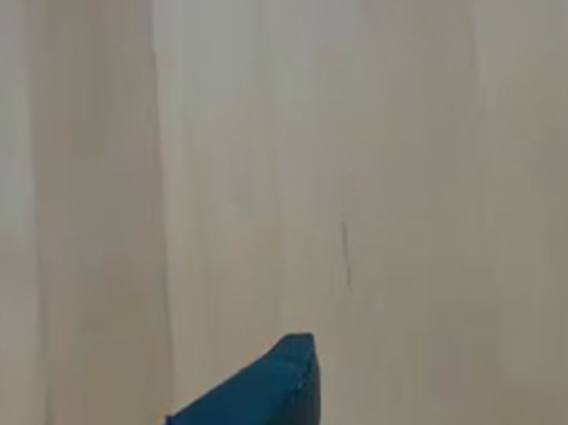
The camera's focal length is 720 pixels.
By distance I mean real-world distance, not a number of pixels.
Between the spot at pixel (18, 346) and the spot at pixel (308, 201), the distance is 12.9 centimetres.
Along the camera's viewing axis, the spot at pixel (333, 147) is 32.0 centimetres out.
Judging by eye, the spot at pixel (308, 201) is 31.6 centimetres from the camera.
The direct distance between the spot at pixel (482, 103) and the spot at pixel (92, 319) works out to 19.5 centimetres.
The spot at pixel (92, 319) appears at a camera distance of 30.2 centimetres.
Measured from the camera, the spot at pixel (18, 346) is 29.8 centimetres away.
